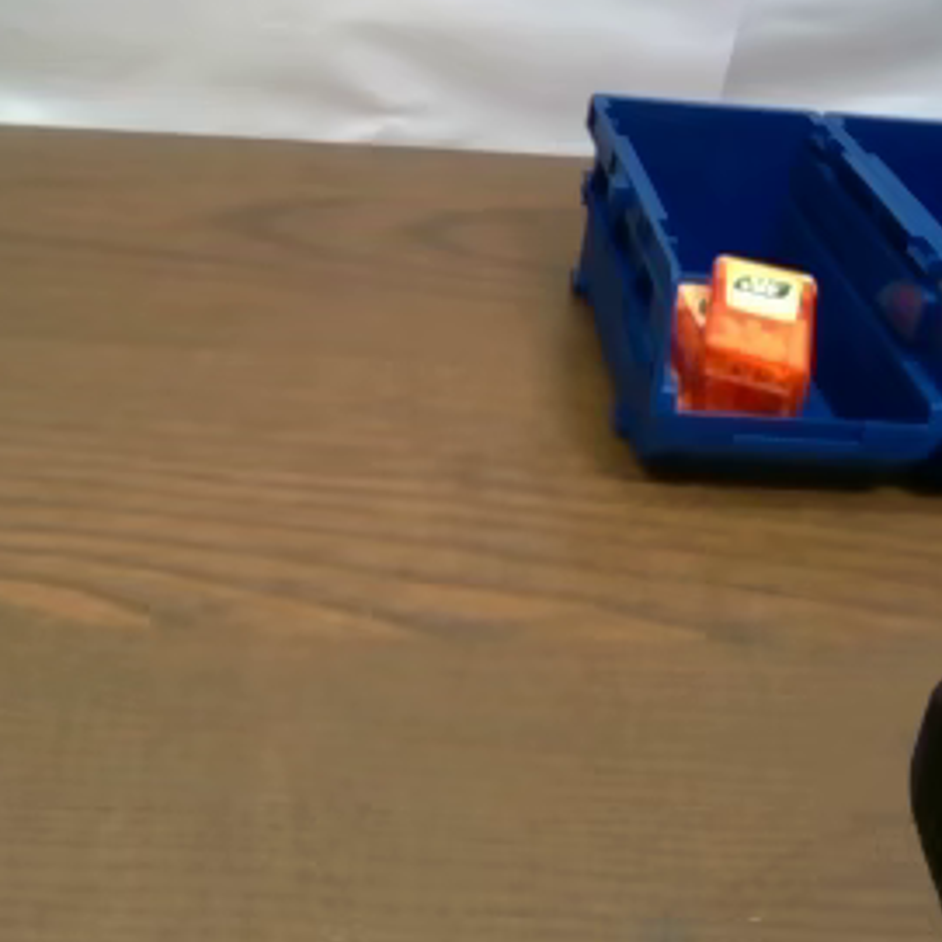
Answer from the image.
Prompt: The orange box at pixel (762,307) width?
Response: 0.036 m

